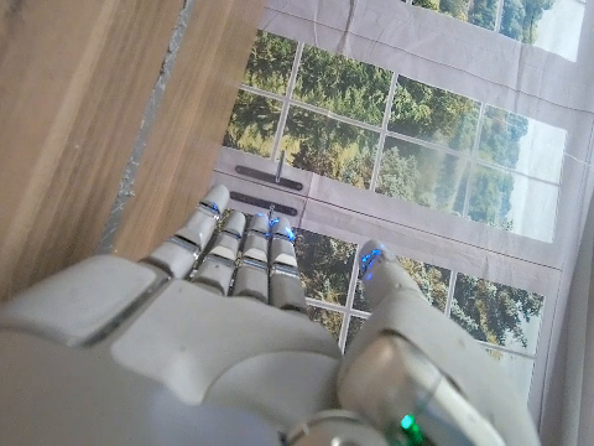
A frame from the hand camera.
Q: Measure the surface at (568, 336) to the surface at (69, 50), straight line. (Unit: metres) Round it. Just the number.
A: 0.83
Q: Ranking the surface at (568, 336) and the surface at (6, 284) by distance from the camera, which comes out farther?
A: surface at (568, 336)
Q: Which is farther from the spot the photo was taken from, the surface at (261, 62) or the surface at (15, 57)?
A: surface at (261, 62)
